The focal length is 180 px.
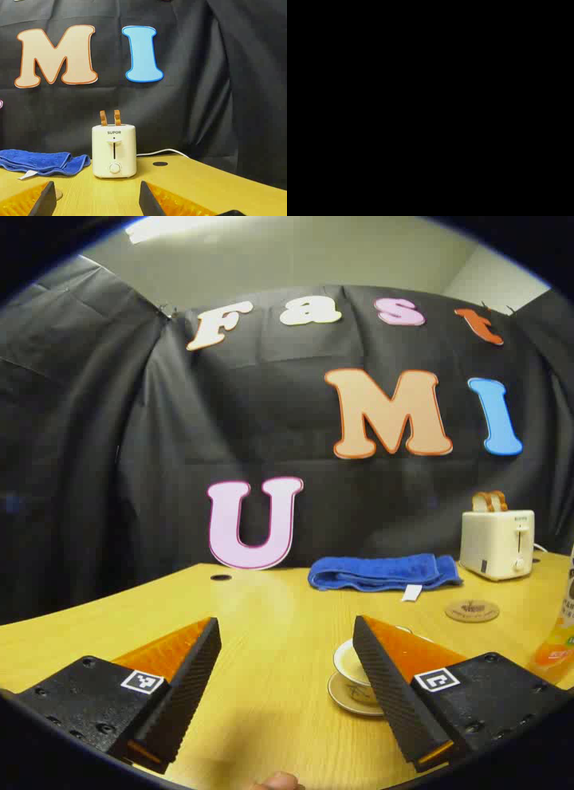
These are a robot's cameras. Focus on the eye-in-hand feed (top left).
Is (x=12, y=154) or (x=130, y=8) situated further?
(x=130, y=8)

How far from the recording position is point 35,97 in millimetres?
591

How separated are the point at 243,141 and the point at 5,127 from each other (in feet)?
3.616

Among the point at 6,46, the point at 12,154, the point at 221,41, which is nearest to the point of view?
the point at 12,154

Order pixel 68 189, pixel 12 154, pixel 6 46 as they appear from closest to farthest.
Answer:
pixel 68 189 → pixel 12 154 → pixel 6 46

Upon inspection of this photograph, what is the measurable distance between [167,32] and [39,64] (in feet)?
1.919

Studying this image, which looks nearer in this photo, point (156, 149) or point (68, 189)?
point (68, 189)

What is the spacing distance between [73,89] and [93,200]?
0.480 m

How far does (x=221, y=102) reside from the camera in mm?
727

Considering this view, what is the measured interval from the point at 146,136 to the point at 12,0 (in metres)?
1.085

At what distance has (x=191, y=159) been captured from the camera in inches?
22.97

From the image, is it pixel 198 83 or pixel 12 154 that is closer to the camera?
pixel 12 154

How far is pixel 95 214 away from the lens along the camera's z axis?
23.3 centimetres

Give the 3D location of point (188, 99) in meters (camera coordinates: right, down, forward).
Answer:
(0.190, -0.041, 0.702)

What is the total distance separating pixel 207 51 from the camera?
0.748 metres

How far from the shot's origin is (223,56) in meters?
0.743

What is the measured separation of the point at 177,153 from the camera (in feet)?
2.256

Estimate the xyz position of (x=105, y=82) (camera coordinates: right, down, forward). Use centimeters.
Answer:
(-14.6, -11.1, 64.3)

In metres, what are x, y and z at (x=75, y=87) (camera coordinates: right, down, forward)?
(-0.260, -0.093, 0.618)

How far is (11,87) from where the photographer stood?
56.7 centimetres

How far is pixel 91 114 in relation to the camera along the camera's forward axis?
63.4 centimetres

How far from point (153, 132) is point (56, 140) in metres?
0.394

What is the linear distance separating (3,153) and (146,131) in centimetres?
55.8
